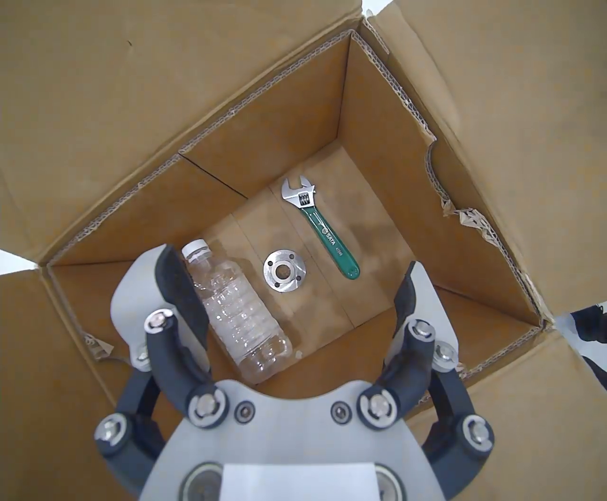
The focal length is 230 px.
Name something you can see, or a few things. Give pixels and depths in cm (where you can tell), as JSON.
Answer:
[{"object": "bottle", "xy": [236, 316], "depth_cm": 30.1}, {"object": "box", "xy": [264, 141], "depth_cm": 20.9}, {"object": "ring", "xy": [284, 271]}]

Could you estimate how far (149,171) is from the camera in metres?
0.162

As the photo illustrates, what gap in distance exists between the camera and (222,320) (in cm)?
30.5

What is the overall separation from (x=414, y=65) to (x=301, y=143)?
134mm

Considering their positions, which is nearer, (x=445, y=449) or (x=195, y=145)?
(x=445, y=449)

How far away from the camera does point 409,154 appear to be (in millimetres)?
174

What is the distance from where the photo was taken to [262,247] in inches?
12.22

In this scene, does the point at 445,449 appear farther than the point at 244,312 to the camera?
No

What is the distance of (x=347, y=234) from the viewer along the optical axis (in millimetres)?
297

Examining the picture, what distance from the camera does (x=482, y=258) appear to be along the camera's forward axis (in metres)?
0.162

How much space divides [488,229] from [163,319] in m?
0.184

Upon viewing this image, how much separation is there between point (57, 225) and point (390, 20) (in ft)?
0.899

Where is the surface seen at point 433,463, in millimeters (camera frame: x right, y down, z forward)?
(38, 59, 58)

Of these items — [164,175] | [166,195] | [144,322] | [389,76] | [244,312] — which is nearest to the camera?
[144,322]

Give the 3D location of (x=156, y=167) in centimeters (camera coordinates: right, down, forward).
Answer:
(-10.1, -6.2, 16.2)

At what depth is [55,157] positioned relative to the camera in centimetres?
13.6

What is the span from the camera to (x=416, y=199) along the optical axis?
8.12 inches

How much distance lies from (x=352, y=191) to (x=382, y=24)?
173 millimetres
